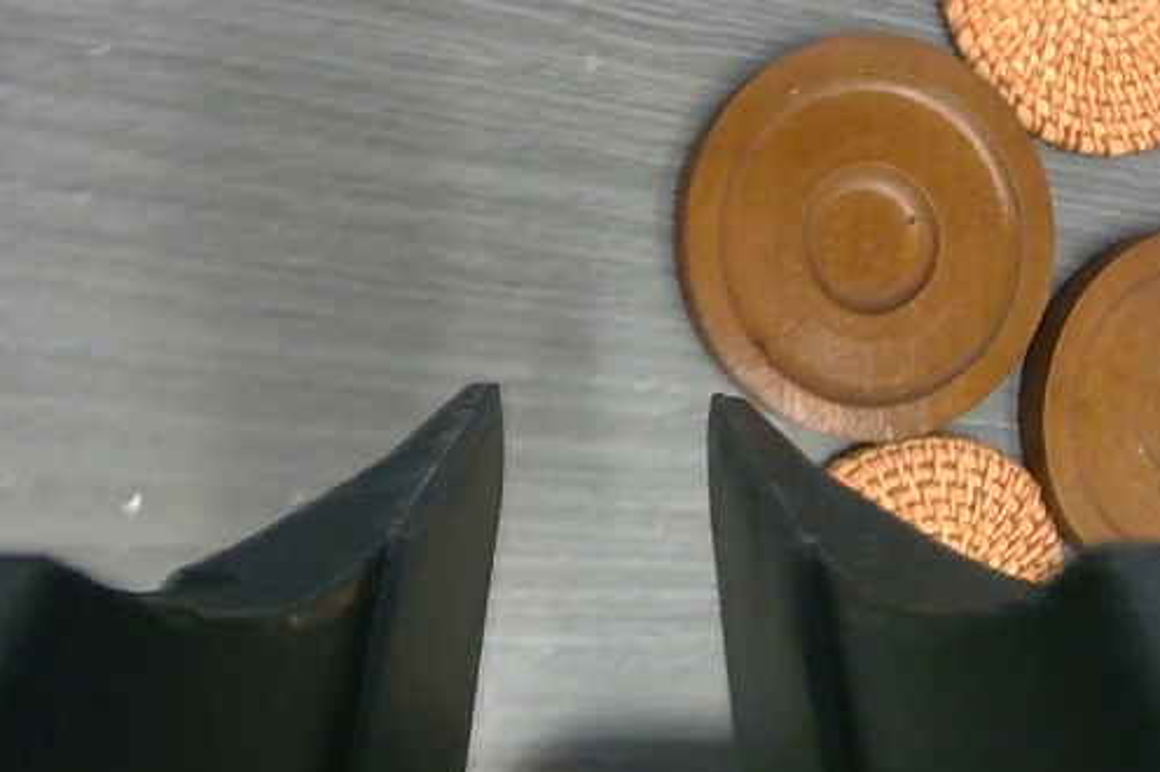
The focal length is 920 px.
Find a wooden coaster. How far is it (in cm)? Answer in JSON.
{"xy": [866, 200], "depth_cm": 25.0}
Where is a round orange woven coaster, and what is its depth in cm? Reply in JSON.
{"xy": [946, 485], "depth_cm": 25.6}
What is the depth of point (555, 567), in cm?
23.7
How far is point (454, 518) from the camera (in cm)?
10.2
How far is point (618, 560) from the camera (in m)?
0.241
